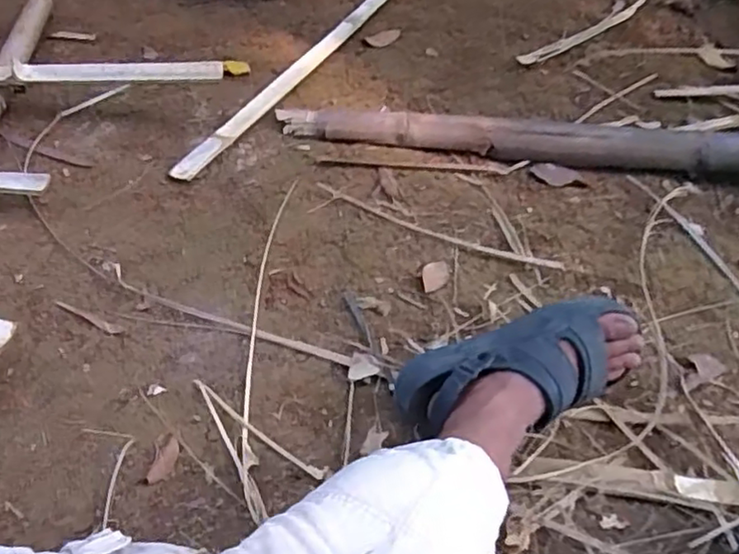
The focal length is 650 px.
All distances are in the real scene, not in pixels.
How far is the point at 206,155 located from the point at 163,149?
79 mm

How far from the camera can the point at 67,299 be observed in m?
0.85

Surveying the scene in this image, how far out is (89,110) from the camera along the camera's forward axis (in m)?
1.19

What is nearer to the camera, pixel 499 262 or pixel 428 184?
pixel 499 262

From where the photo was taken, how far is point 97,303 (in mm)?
856

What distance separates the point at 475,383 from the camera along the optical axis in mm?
724

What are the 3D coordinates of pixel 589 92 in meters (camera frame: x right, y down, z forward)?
(0.423, -0.372, 1.424)

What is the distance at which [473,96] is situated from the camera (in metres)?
1.35

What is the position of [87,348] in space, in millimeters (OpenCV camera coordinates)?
(-372, 94, 804)

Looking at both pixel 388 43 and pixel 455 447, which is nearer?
pixel 455 447

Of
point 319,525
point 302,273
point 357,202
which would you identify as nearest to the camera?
point 319,525

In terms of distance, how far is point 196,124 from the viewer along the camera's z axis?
119.2 centimetres

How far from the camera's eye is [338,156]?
116.9 centimetres

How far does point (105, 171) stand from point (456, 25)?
94.6 cm

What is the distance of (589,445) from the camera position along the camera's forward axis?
812mm

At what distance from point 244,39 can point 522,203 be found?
0.74 m

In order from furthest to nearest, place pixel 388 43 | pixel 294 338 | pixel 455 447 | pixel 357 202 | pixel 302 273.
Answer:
pixel 388 43 → pixel 357 202 → pixel 302 273 → pixel 294 338 → pixel 455 447

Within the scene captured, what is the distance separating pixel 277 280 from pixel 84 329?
0.28 metres

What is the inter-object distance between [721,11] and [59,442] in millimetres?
1816

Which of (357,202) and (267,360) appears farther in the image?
(357,202)

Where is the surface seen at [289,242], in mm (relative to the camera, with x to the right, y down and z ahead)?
(-127, -54, 989)

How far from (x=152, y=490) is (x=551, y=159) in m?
0.86

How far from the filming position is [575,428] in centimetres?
82.7
